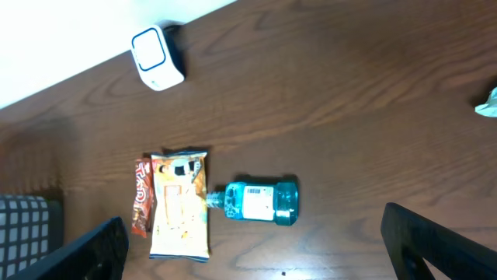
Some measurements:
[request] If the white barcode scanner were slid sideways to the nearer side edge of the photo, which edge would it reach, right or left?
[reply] left
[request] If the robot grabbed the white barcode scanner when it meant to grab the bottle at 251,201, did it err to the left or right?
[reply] left
